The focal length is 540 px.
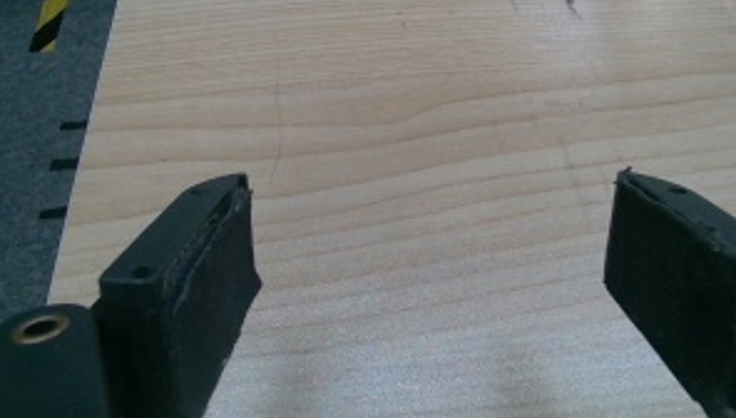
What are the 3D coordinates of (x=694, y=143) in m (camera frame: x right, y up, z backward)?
(0.110, 0.022, -0.179)

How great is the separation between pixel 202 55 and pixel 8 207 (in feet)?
3.14

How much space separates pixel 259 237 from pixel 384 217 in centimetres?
3.8

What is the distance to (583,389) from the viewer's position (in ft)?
0.47

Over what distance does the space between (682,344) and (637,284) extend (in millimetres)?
13

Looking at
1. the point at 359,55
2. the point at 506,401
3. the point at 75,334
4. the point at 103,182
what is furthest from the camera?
the point at 359,55

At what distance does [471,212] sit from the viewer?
168 mm

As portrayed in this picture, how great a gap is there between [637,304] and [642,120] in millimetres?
112

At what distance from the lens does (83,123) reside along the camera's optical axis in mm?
1056

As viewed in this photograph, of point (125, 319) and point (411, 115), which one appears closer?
point (125, 319)

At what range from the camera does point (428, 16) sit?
0.693 feet

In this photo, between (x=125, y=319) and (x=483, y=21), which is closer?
(x=125, y=319)

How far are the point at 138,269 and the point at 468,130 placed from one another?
134mm

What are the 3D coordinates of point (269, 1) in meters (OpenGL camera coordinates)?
(-0.040, 0.085, -0.217)

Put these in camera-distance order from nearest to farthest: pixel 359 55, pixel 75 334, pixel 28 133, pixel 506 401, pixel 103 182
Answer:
pixel 75 334, pixel 506 401, pixel 103 182, pixel 359 55, pixel 28 133

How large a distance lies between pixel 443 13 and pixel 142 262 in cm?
17.4

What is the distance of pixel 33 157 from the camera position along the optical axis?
1.02 meters

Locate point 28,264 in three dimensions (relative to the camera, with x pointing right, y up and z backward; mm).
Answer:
(-565, -92, -909)

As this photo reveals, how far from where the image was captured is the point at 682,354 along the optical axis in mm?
84

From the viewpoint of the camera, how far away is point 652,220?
8.7cm

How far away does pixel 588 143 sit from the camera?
180 millimetres

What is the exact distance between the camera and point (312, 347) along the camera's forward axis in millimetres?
149

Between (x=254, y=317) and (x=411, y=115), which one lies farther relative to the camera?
(x=411, y=115)
